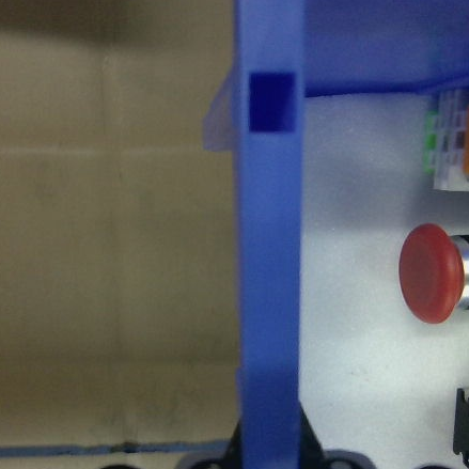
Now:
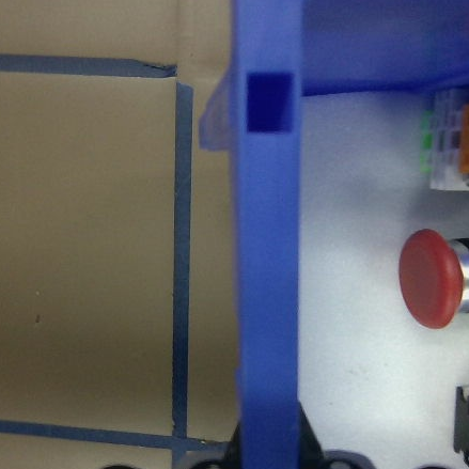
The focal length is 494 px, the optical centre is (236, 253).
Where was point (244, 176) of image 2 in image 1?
moved
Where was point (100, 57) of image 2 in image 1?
out of view
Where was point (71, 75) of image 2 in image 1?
out of view
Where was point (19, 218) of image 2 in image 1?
out of view
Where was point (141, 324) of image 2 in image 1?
out of view
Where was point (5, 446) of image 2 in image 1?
out of view
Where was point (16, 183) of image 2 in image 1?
out of view
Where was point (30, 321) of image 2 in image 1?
out of view
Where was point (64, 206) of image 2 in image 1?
out of view
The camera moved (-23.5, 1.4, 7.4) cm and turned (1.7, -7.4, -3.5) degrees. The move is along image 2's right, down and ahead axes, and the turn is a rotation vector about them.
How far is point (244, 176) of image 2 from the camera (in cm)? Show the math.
Same point in image 1: it moved, so can't triangulate
Estimated depth: about 9.3 cm
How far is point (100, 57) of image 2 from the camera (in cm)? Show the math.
Same point in image 1: out of view, so can't triangulate
Estimated depth: about 28.5 cm
